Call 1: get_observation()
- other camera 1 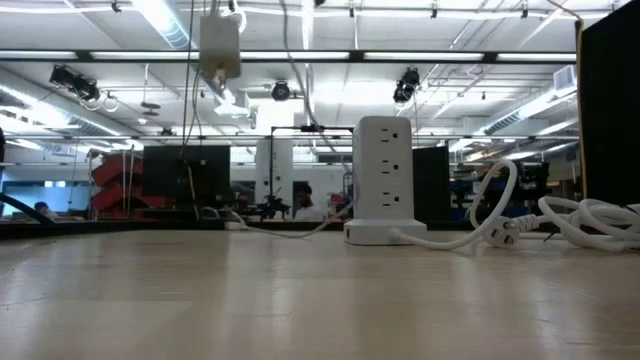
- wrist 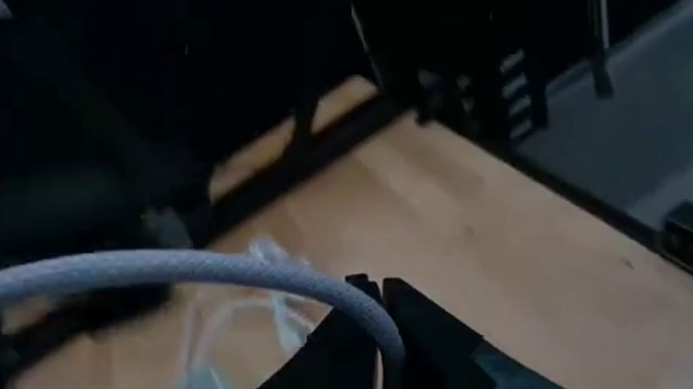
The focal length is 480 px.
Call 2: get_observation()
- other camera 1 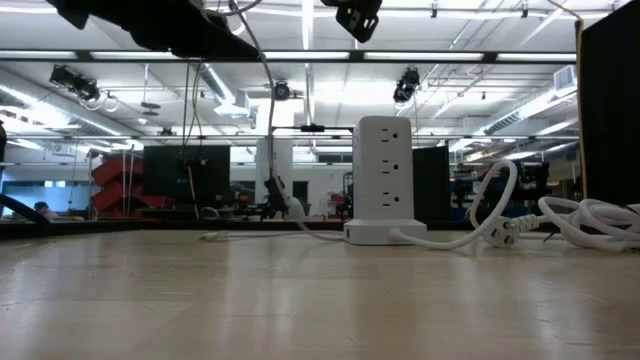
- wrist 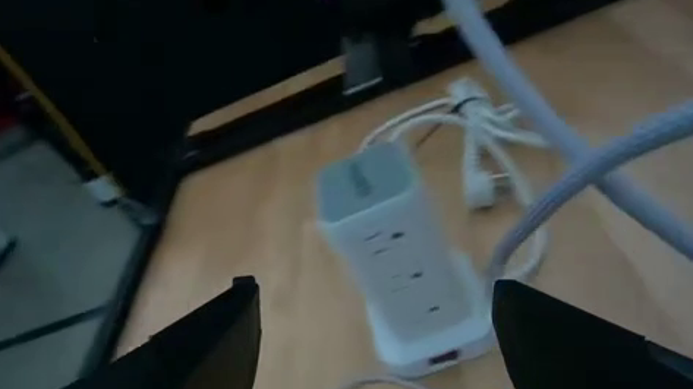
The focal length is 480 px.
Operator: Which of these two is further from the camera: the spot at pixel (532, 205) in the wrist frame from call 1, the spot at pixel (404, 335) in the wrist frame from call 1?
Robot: spot at pixel (532, 205) in the wrist frame from call 1
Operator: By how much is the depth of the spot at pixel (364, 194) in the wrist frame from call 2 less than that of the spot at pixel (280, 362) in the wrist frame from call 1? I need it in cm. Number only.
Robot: 24
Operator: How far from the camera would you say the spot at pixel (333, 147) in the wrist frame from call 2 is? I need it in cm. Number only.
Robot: 61
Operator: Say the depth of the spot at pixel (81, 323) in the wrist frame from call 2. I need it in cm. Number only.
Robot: 208
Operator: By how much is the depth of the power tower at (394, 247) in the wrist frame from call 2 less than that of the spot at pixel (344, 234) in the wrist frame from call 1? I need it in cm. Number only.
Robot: 34
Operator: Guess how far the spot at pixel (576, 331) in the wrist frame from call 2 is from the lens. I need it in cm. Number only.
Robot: 8
